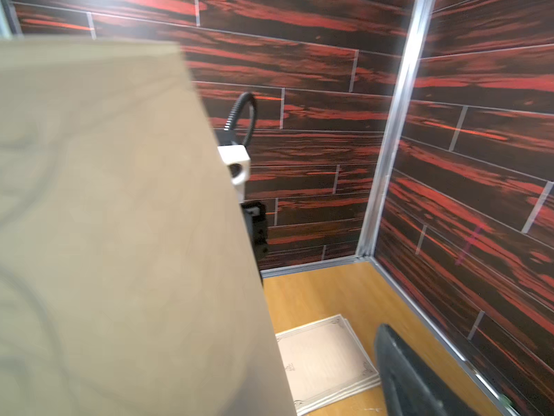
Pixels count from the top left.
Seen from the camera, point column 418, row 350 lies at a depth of 0.643 m.
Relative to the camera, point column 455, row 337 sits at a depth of 0.658 m.
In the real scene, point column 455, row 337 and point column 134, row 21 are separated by 1.132 m, point to point.
